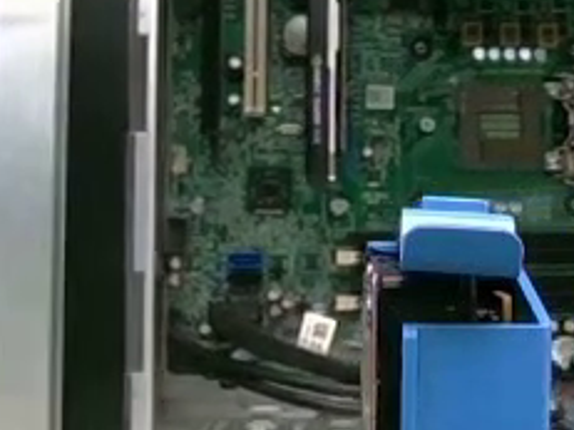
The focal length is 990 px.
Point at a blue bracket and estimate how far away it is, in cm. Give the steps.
Location: (473, 398)
Opposite edges: (404, 357), (551, 355)
Apparent span = √((551 - 404)² + (357 - 355)²) = 147 px
Actual span ≈ 1.9 cm
Depth = focal length × actual span / apparent span = 990 × 1.9 / 147 = 12.8 cm
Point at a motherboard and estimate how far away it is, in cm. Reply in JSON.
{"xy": [373, 50], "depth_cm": 47.4}
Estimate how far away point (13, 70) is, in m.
0.482
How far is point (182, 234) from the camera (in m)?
0.457
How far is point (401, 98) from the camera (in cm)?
47.3
